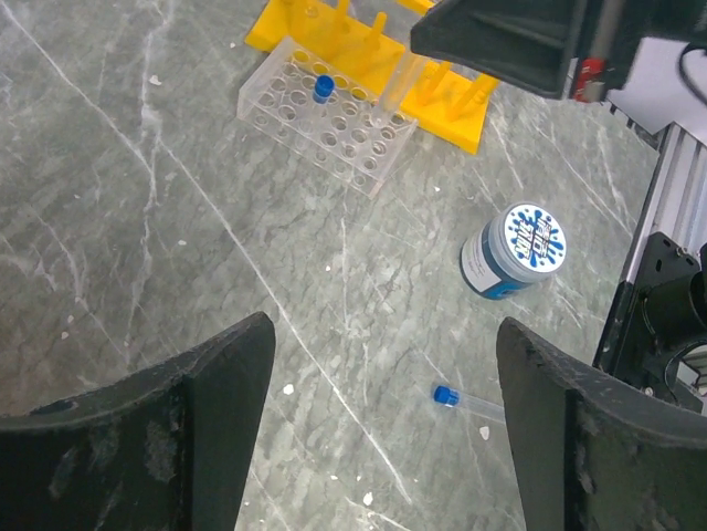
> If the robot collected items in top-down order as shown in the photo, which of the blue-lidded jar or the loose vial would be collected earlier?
The blue-lidded jar
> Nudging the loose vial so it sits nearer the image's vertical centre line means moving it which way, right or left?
Left
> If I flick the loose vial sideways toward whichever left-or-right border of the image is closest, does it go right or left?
Right
